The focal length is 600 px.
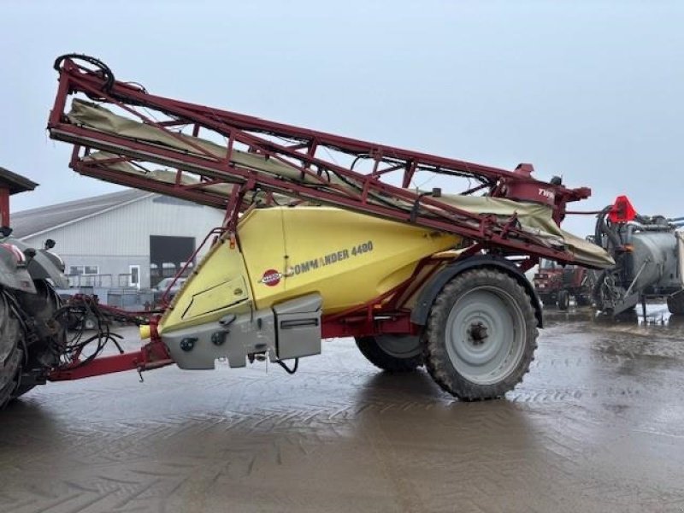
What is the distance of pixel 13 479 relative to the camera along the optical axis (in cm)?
396

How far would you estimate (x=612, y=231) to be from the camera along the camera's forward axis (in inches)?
587

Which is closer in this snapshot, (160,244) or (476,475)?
(476,475)

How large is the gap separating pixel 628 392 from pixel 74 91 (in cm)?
608

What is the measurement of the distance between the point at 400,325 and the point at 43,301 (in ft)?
11.3

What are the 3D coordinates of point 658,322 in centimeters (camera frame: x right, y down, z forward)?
(773, 162, 1464)

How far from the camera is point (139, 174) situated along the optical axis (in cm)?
594

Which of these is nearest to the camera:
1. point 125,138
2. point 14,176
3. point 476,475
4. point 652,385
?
point 476,475

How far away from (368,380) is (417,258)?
6.28 ft

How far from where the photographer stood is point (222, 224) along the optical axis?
18.8 feet

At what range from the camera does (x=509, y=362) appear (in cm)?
618

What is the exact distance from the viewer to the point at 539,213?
6.46m

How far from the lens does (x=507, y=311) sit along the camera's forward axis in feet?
20.7

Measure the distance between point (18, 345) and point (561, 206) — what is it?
5.64 metres

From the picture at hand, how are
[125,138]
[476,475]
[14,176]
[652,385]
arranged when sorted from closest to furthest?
[476,475] < [125,138] < [652,385] < [14,176]

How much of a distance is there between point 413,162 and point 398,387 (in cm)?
250

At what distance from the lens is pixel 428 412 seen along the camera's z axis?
5574 mm

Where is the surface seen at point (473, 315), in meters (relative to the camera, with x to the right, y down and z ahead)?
(1.35, 0.60, 6.20)

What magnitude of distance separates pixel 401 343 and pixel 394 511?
4.12m

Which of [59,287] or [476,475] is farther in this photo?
[59,287]

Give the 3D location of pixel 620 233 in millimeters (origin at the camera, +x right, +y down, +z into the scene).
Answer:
(6979, -568, 15055)

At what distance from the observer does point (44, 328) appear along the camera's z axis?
492 cm

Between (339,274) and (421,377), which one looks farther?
(421,377)
